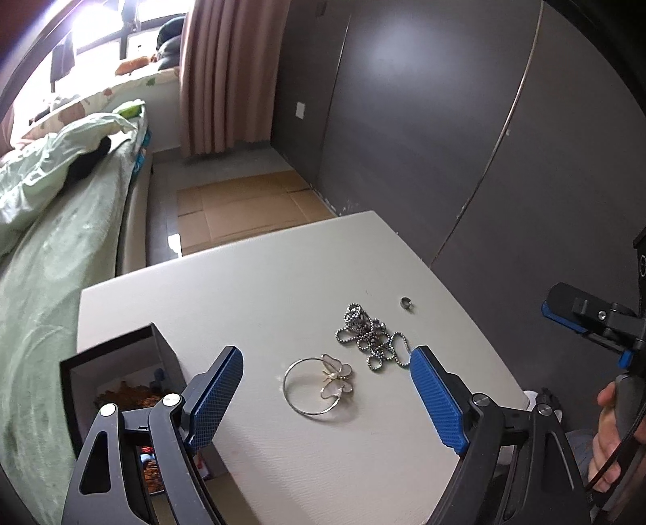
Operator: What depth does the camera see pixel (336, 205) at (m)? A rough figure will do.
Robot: 1.07
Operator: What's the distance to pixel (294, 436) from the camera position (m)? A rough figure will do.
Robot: 0.17
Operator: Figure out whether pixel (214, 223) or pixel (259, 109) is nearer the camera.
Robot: pixel (214, 223)
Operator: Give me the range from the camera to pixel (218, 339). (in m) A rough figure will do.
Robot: 0.21
